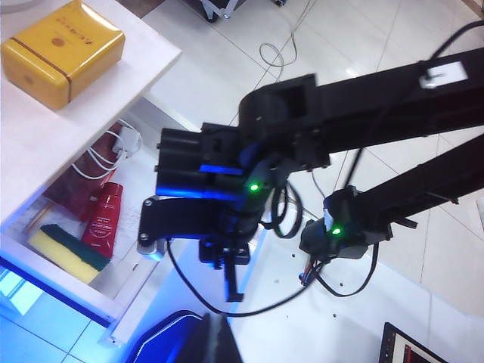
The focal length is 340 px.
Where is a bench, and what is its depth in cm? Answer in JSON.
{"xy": [46, 128], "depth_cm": 44.0}
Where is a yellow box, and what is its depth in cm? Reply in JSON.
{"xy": [62, 51], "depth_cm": 42.7}
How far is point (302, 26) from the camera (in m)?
2.128
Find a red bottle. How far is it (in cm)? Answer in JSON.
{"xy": [104, 219], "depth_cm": 56.5}
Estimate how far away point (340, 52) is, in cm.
220.0
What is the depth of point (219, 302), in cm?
51.2
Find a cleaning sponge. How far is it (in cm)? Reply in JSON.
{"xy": [70, 246], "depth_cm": 49.1}
